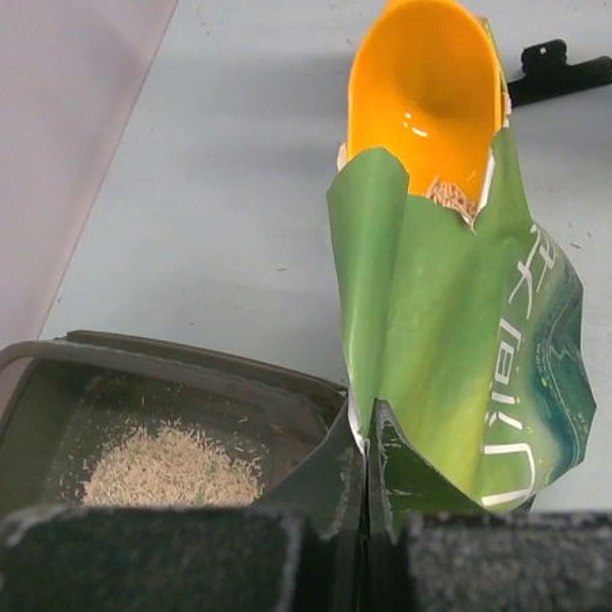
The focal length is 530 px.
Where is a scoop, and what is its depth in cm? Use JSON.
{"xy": [425, 91], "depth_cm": 22.7}
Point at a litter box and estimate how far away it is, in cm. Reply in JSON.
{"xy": [46, 407], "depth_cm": 46.0}
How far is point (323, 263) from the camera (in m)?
0.470
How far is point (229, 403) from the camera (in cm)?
44.1
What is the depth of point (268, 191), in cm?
51.2
